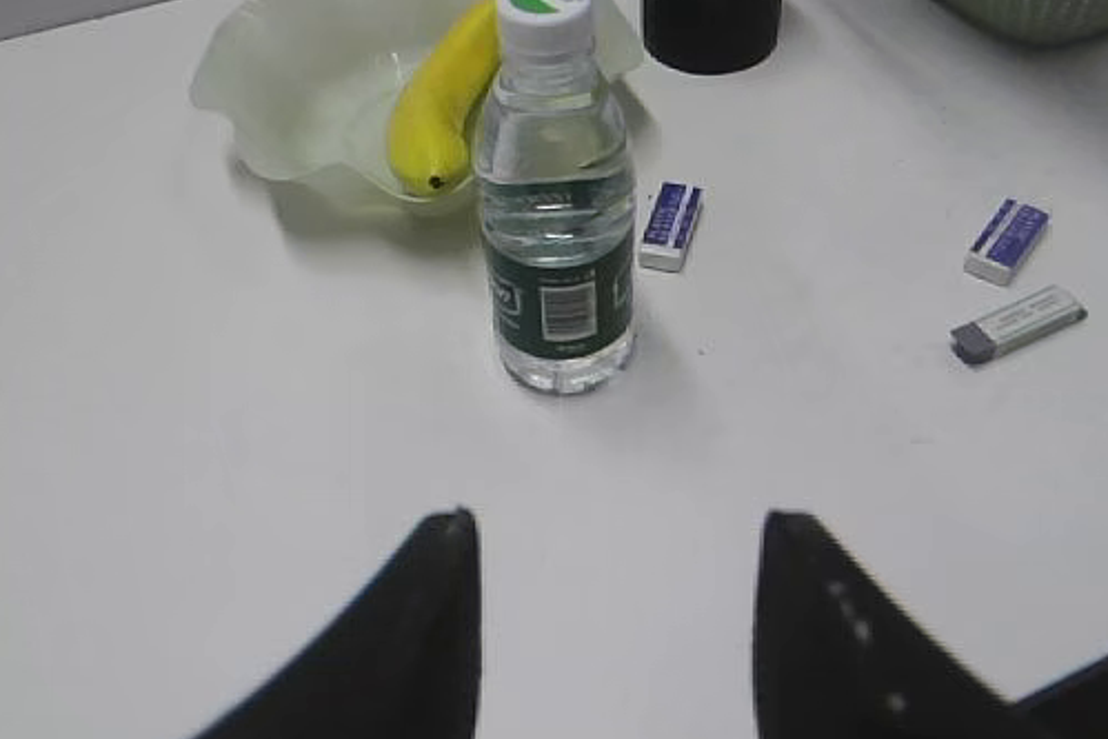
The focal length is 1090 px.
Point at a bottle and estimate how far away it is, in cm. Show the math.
Location: (558, 205)
Edge pixels: (477, 191), (632, 174)
Span in pixels = √((632 − 477)² + (191 − 174)²) = 156 px
Actual span ≈ 5.3 cm
Distance from the camera = focal length × actual span ÷ span in pixels = 1090 × 5.3 ÷ 156 = 37.0 cm
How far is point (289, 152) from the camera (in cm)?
54.8
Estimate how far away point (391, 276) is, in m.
0.499
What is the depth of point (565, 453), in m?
0.426
